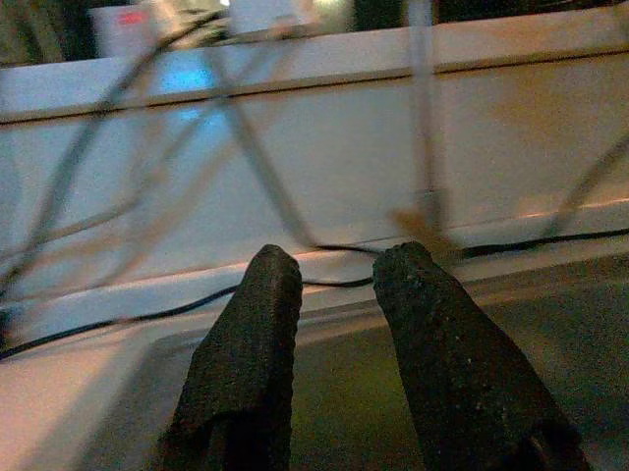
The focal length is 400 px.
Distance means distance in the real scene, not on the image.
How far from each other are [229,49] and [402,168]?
0.600ft

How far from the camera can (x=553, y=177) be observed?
1.358 ft

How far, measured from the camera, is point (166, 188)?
34.3 centimetres

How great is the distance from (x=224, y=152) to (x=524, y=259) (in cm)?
30.4

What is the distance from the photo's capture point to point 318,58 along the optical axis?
33.5 cm

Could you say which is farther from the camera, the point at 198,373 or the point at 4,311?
the point at 4,311

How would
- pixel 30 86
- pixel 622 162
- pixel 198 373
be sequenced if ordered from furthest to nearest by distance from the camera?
pixel 622 162 > pixel 30 86 > pixel 198 373

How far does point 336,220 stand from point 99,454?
25.0 cm

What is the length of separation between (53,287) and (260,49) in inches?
10.95

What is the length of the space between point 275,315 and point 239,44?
0.982 feet

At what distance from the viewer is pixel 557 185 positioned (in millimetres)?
417

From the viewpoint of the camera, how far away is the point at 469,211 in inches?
16.14

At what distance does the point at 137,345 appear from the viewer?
31.7 centimetres

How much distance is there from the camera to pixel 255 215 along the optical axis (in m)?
0.366

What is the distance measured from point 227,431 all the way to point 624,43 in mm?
489

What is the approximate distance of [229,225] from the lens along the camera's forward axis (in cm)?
36.5

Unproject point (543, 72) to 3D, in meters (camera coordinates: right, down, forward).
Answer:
(0.225, -0.156, 0.385)

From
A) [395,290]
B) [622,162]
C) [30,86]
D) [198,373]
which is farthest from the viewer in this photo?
[622,162]

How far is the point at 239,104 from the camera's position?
339 millimetres

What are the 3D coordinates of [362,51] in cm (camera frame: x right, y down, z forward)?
(4.1, -15.4, 33.8)

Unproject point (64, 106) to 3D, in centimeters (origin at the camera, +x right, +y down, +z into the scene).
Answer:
(-19.8, -9.9, 31.1)

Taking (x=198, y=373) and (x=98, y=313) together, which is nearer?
(x=198, y=373)
